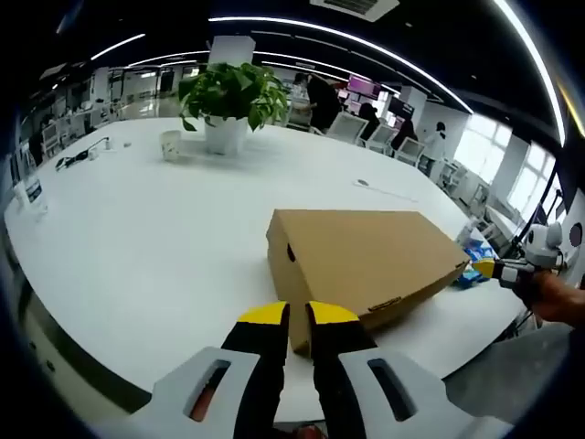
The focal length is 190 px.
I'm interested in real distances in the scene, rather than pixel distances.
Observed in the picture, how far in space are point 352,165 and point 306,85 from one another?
91.11 inches

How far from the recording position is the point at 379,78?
4972 mm

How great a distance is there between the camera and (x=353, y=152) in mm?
953

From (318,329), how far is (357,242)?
0.460ft

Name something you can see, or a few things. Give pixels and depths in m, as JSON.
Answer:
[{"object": "shoe box", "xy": [366, 261], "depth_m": 0.182}, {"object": "large white round table", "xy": [138, 238], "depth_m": 0.240}, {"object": "leafy green plant", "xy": [230, 97], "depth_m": 0.408}, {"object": "small white cup", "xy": [170, 144], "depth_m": 0.433}]

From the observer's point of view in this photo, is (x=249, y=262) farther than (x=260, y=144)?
No

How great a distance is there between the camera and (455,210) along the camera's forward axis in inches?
28.98

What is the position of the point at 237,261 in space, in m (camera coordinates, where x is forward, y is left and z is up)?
(0.270, 0.092, -0.063)

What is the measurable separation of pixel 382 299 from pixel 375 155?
3.612 ft

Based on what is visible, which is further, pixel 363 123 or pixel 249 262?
pixel 363 123

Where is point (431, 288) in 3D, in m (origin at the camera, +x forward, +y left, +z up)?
(0.185, -0.163, -0.087)

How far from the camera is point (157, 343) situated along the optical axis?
5.50 inches

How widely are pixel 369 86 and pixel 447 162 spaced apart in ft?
7.957

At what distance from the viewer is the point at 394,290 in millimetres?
156

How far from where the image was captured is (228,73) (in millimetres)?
363

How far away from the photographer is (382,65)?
3900mm

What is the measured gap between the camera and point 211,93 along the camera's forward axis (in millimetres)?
382

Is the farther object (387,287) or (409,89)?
(409,89)
